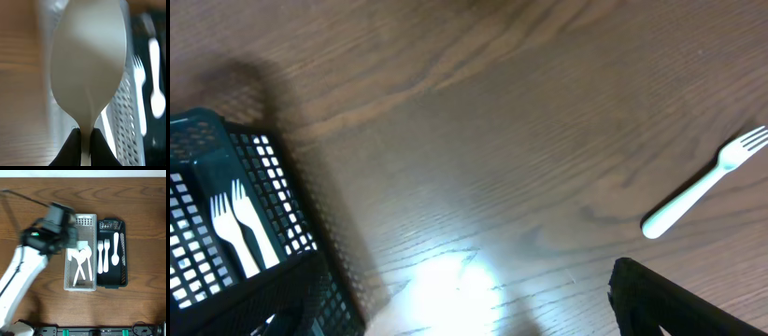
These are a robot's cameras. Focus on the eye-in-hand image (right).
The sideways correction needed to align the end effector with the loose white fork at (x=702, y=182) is 253 millimetres to the right.
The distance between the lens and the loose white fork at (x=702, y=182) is 323 millimetres.
